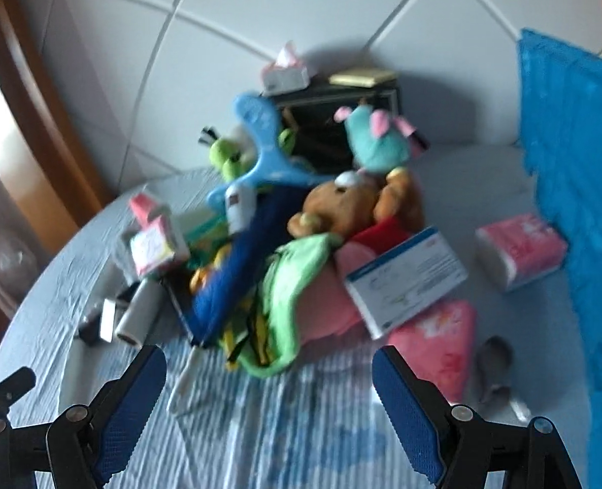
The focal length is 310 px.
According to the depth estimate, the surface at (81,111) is 715 mm from the camera.
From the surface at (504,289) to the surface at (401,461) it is 247 mm.
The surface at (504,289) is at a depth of 342 mm.
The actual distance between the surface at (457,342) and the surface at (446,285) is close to 61 mm.
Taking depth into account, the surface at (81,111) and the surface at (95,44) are 228 mm apart.
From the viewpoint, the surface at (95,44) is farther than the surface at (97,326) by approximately 158 mm.
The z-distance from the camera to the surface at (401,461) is 238 mm.
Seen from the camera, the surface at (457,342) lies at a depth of 268 mm.
